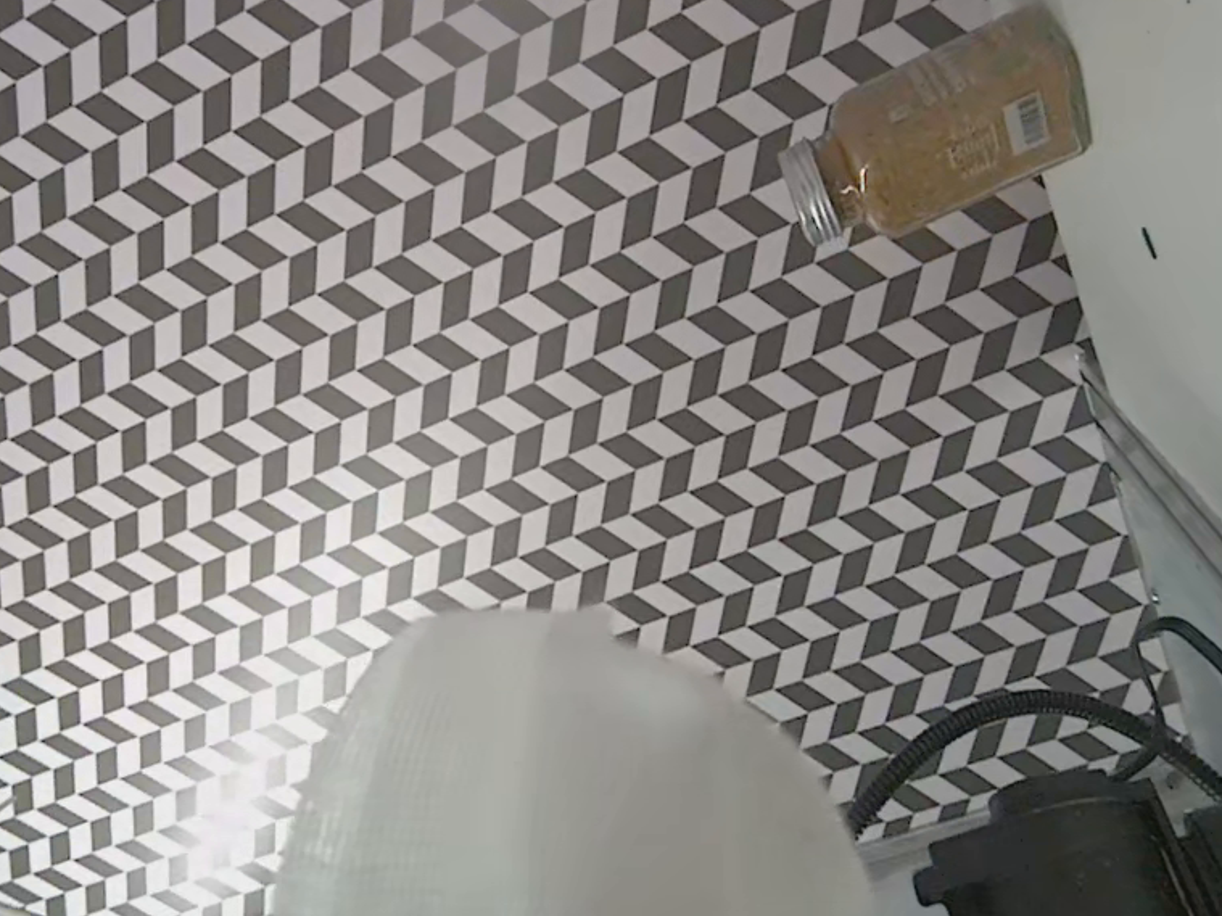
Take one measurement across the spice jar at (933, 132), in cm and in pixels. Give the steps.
Physical size ≈ 5.9 cm
Endpoints: (901, 65), (969, 207)
Apparent size = sqrt((969 - 901)^2 + (207 - 65)^2) = 157 px
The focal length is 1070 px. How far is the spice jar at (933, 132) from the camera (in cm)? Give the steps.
Depth = focal length * physical size / apparent size = 1070 * 5.9 / 157 = 40.2 cm
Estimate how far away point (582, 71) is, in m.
0.592
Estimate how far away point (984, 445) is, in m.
0.652
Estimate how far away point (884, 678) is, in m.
0.726
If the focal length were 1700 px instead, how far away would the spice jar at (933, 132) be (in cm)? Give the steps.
Depth = focal length * physical size / apparent size = 1700 * 5.9 / 157 = 63.9 cm
